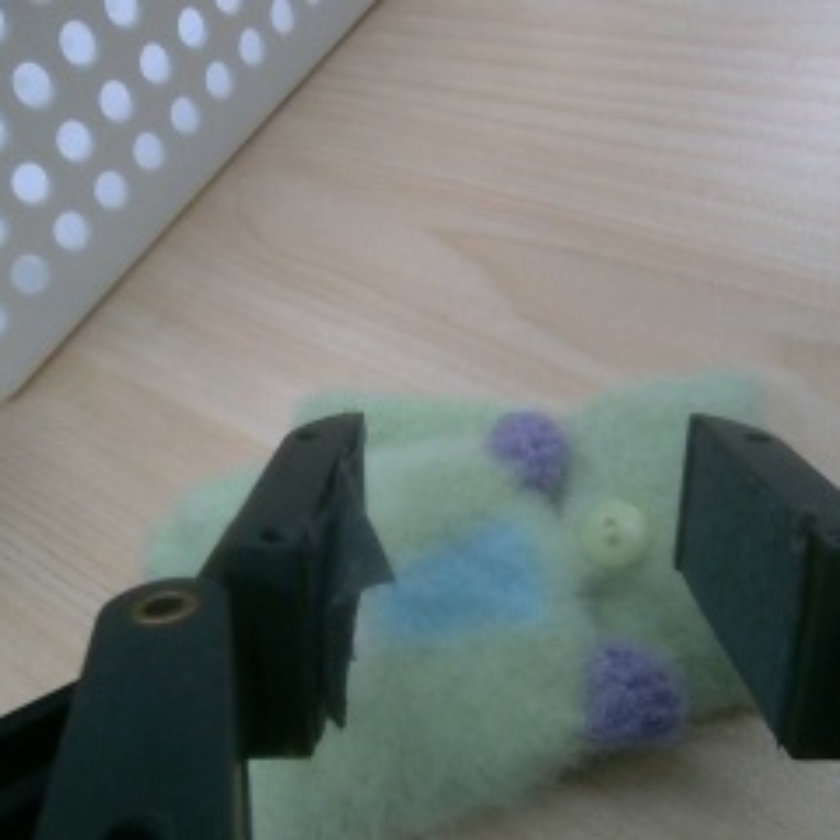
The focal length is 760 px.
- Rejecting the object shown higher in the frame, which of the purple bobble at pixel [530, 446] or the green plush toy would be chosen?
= the green plush toy
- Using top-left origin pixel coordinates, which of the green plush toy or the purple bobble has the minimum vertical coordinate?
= the purple bobble
